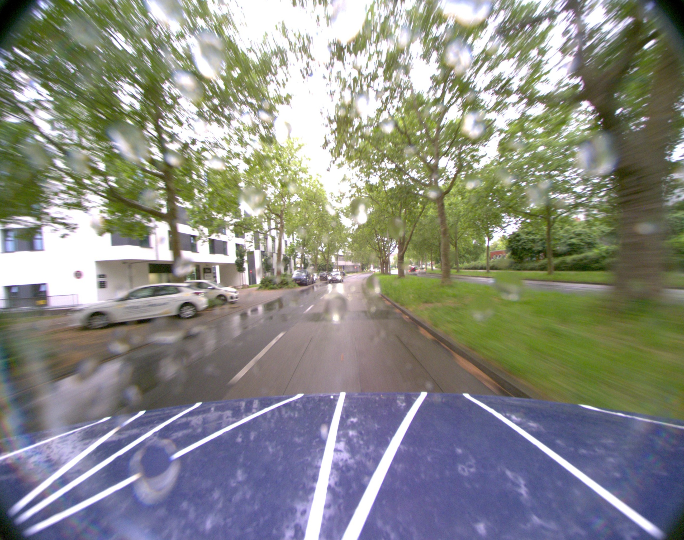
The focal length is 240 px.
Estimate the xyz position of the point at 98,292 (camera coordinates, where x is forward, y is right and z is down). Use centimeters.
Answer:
(2121, -2163, 174)

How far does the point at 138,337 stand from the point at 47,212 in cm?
1173

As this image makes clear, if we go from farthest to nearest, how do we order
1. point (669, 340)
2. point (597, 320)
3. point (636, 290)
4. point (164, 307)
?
point (164, 307)
point (597, 320)
point (636, 290)
point (669, 340)

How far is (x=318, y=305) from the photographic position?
11804mm

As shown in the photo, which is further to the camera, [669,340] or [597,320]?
[597,320]

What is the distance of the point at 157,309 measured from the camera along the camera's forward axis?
892 cm

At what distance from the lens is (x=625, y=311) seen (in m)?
4.38

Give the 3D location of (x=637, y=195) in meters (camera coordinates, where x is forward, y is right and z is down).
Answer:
(4.16, 5.09, -1.34)

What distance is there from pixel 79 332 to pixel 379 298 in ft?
44.7

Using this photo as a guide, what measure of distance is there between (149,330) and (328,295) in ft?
34.3

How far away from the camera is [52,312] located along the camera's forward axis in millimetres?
15823

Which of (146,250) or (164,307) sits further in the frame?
(146,250)

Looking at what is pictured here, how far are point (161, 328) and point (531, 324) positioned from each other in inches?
447

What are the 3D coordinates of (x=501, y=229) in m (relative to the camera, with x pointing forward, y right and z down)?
(30.05, 19.80, -5.39)

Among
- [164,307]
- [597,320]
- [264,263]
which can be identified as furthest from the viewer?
[264,263]

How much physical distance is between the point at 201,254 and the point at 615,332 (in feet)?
114

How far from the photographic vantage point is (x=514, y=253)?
122 feet

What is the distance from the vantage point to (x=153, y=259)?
2353cm

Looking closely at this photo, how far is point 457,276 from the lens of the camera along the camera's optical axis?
39643 mm

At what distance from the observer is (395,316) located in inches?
376

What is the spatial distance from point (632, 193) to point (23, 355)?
11588mm

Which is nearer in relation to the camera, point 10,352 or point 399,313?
point 10,352

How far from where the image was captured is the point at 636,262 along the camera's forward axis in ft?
13.9
